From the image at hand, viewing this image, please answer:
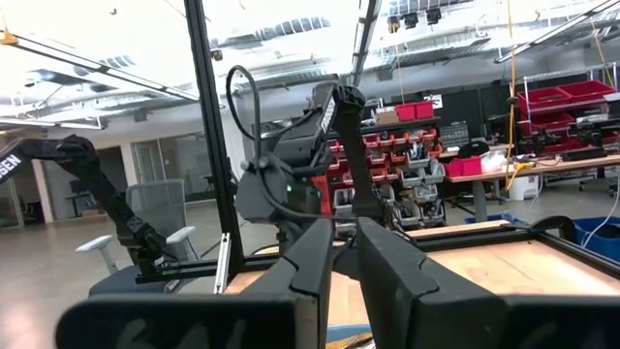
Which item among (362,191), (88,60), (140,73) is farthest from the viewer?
(140,73)

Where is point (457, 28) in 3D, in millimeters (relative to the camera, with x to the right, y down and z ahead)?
(1856, -1845, 3918)

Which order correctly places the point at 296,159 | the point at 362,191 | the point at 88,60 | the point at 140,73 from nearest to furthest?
the point at 296,159
the point at 362,191
the point at 88,60
the point at 140,73

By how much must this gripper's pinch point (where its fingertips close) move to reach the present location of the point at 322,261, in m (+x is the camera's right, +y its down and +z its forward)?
(-0.008, 0.001, -0.036)

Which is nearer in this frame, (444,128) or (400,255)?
(400,255)

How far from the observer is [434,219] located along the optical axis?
2.163m

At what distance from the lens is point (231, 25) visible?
10.960 ft

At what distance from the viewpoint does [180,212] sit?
2.031m

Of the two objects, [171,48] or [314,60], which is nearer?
[171,48]

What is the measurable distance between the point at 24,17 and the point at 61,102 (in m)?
1.561

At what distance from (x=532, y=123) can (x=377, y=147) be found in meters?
2.458

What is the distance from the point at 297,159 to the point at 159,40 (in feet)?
12.217

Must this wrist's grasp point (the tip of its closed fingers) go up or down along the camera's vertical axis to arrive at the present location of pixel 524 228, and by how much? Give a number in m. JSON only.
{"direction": "down", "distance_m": 0.105}

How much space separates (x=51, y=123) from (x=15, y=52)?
1331 mm

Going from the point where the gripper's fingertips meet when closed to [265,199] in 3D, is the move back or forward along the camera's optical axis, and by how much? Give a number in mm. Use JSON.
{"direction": "forward", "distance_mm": 226}

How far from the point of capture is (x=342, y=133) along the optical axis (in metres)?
0.671

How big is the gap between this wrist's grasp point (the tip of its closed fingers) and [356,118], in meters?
0.564

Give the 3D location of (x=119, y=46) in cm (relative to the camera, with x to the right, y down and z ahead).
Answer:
(-205.1, -140.1, 336.9)

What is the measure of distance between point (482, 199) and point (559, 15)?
3015 millimetres

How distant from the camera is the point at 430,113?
2149mm

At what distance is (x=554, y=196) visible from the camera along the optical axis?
357.8 cm

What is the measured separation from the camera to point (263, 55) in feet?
13.418

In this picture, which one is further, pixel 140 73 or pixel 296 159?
pixel 140 73

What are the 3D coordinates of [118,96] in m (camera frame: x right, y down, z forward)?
(-2.629, -1.093, 4.302)

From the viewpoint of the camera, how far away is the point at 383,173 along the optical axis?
7.371 ft

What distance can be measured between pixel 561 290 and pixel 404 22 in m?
3.742

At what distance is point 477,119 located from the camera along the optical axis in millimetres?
3580
